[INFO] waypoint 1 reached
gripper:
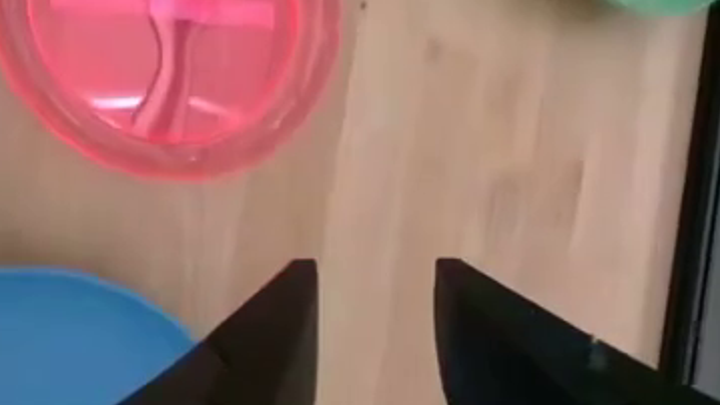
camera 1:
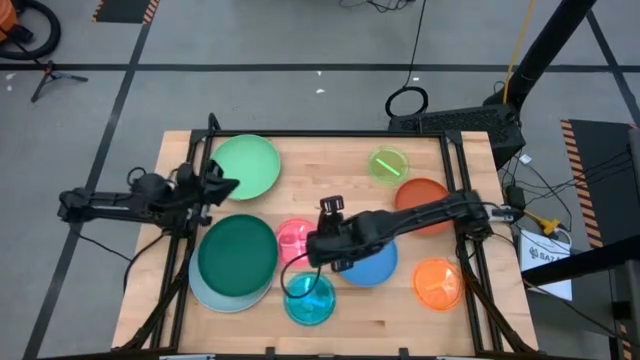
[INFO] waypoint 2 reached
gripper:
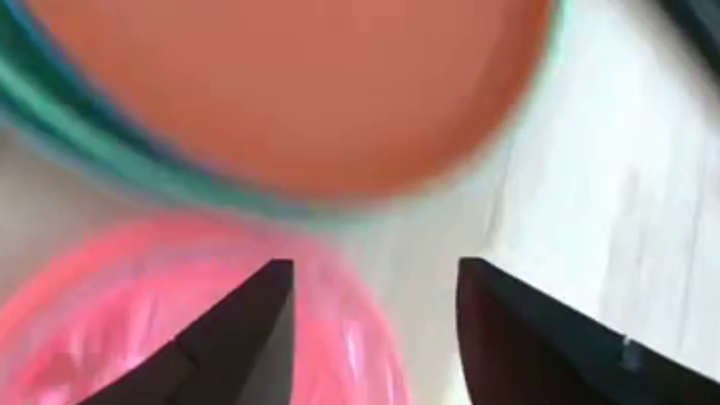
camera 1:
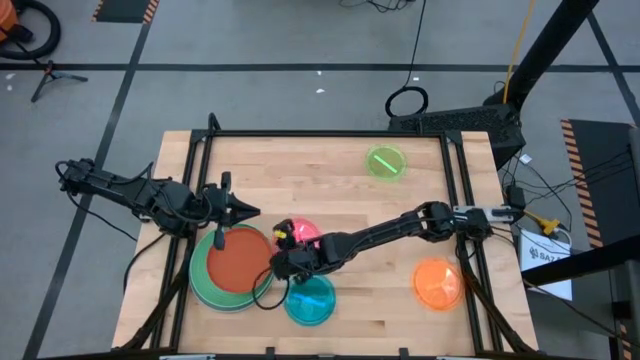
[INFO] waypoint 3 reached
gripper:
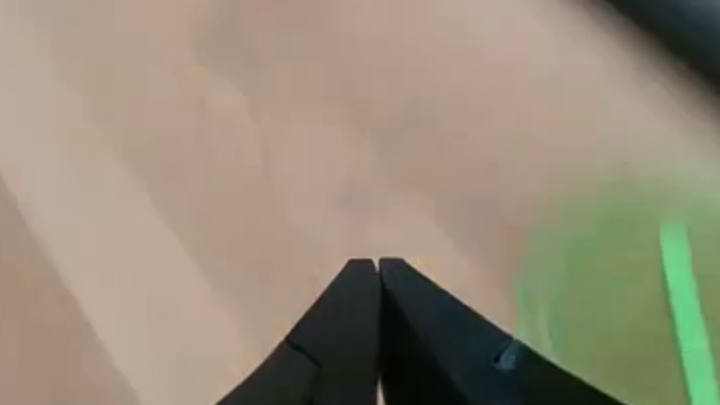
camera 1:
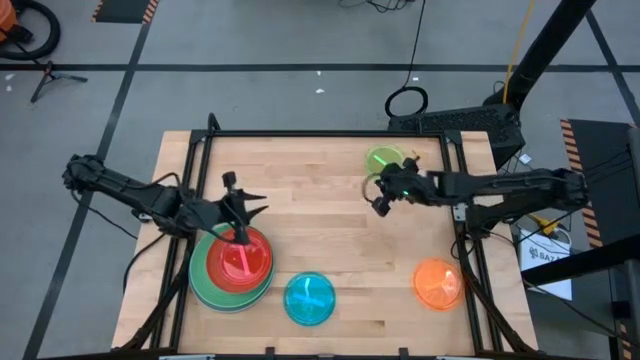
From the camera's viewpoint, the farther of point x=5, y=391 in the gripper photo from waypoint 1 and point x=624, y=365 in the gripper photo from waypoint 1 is point x=5, y=391 in the gripper photo from waypoint 1.
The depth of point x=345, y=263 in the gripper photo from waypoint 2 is 22.7 cm.
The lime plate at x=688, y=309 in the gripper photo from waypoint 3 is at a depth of 28.2 cm.
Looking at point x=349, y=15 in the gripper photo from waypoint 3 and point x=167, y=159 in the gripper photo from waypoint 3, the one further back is point x=349, y=15 in the gripper photo from waypoint 3.
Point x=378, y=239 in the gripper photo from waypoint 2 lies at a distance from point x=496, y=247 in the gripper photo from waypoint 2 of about 6.6 cm.
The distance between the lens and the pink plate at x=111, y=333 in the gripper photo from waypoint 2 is 17.1 cm.
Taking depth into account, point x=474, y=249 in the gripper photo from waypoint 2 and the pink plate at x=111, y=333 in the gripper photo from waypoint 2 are 15.2 cm apart.
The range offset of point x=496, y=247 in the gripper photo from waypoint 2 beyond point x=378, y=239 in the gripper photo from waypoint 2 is 4.3 cm.
